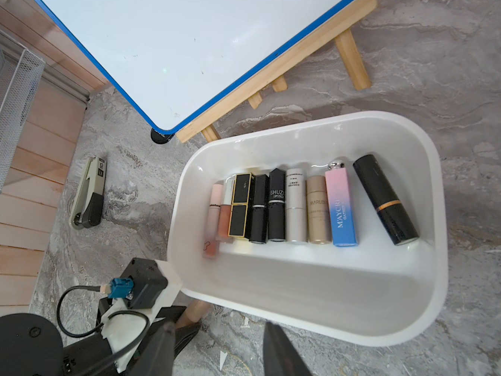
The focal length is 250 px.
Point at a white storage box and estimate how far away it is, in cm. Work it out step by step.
Pixel: (366, 295)
Endpoints: (170, 228), (446, 228)
Size in pixels = 446 − 170 = 276 px
Real size ≈ 24.6 cm
Depth = focal length × real size / size in pixels = 250 × 24.6 / 276 = 22.3 cm
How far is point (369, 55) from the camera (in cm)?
28.2
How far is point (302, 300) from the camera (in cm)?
25.1
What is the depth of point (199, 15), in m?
0.24
